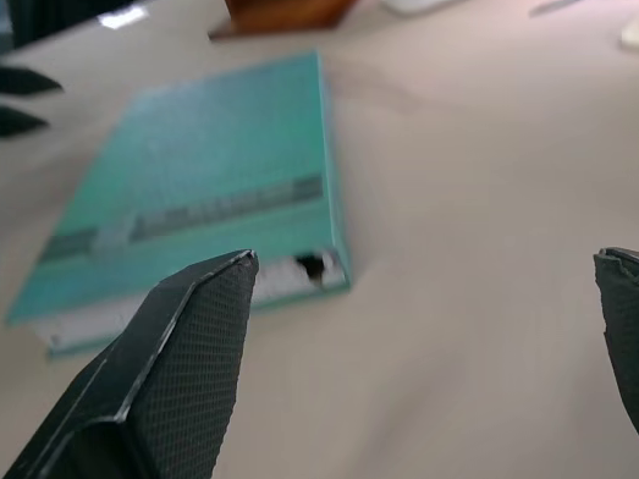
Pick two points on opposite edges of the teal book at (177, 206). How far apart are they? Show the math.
True size ≈ 15.3 cm
Endpoints: (50, 237), (334, 169)
Apparent size = √((334 - 50)² + (237 - 169)²) = 292 px
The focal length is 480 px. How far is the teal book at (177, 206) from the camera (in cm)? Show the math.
Distance = focal length × true size / apparent size = 480 × 15.3 / 292 = 25.2 cm
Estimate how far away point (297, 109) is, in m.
0.298
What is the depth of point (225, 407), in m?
0.080
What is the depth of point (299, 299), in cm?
21.6
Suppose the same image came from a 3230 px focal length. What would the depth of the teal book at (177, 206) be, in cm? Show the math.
Distance = focal length × true size / apparent size = 3230 × 15.3 / 292 = 169.2 cm
